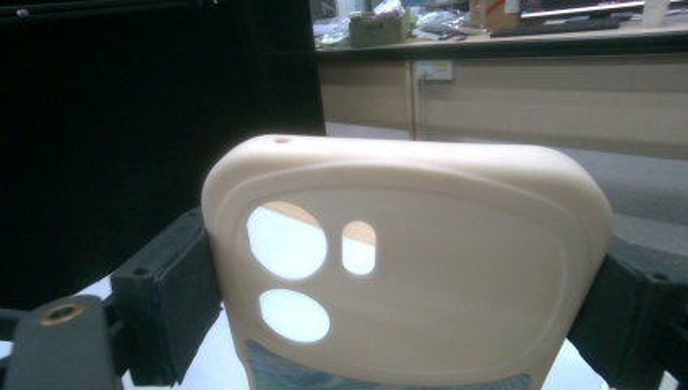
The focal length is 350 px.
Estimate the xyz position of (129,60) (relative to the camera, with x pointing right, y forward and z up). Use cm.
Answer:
(-65.6, 106.8, 40.9)

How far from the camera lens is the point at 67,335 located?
5.6 cm

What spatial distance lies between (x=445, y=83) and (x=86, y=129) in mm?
1358

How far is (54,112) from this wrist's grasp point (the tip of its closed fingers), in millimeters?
1115

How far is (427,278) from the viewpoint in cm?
7.5

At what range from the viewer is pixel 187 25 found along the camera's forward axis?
121.7 cm

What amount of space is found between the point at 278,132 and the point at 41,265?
37.18 inches

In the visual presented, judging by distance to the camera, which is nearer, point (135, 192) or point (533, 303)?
point (533, 303)

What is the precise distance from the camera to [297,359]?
87 millimetres

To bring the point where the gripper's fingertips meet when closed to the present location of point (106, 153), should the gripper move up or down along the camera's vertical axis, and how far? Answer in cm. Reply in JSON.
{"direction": "up", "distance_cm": 12.9}

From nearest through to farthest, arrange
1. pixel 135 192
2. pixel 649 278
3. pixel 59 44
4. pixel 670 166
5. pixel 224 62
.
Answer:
pixel 649 278 < pixel 59 44 < pixel 135 192 < pixel 224 62 < pixel 670 166

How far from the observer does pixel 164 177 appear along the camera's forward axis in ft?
3.964

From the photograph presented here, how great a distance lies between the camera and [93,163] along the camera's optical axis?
3.283 feet

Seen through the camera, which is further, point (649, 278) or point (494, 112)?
point (494, 112)

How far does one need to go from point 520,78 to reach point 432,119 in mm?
428

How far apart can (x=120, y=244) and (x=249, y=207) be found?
1.232 metres

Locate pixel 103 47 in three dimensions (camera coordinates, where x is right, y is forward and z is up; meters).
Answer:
(-0.689, 1.000, 0.421)

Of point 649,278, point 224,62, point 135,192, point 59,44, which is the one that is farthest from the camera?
point 224,62

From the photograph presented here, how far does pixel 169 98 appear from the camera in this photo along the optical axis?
3.932 ft

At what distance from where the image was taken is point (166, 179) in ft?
3.981

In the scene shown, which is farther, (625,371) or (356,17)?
(356,17)

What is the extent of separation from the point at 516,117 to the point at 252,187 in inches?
63.37

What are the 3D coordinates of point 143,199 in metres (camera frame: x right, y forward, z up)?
(-0.653, 1.144, -0.012)

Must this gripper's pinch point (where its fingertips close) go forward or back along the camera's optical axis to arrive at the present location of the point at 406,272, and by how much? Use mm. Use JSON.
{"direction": "back", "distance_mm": 38}

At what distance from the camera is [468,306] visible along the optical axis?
2.97 inches

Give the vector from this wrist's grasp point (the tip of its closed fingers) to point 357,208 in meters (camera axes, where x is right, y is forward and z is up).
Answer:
(-0.006, -0.041, 0.004)
